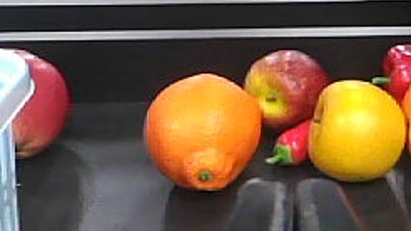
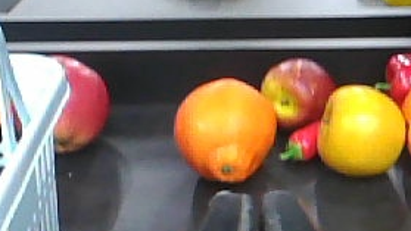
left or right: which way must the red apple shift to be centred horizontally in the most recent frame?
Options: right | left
right
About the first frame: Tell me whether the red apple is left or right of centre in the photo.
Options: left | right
right
